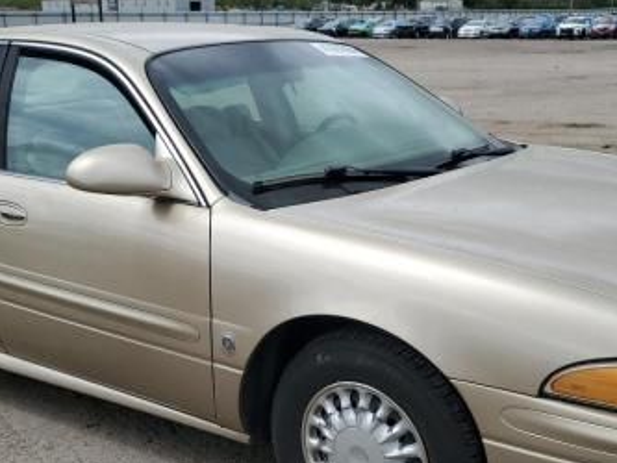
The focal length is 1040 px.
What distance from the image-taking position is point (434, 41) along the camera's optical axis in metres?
59.8

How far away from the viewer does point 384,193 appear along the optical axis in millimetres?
3358

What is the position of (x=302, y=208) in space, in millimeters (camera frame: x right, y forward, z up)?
(-17, 3202, 70)

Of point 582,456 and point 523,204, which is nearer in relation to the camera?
point 582,456

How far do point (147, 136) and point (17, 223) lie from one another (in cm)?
64

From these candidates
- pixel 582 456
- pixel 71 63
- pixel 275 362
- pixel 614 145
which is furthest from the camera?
pixel 614 145

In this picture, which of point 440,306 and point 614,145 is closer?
point 440,306

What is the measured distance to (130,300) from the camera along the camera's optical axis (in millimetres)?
3433

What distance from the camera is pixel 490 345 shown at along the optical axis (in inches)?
104

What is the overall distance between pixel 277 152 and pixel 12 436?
161 centimetres

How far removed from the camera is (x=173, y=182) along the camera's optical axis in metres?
3.32

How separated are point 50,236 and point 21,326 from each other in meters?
0.45

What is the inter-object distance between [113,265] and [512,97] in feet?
56.6

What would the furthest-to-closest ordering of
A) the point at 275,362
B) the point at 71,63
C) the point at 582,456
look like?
1. the point at 71,63
2. the point at 275,362
3. the point at 582,456

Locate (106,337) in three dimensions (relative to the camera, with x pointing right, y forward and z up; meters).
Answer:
(-0.69, 3.56, -0.37)

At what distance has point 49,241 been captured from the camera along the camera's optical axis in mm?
3654

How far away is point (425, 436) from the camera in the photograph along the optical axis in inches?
110

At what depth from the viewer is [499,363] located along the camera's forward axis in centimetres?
263

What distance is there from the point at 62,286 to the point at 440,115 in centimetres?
168

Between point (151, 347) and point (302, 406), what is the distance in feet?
2.05

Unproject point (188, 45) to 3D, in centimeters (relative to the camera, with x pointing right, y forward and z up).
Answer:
(-44, 389, 69)

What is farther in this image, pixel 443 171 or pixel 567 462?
pixel 443 171

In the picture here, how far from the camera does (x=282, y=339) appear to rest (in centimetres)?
316
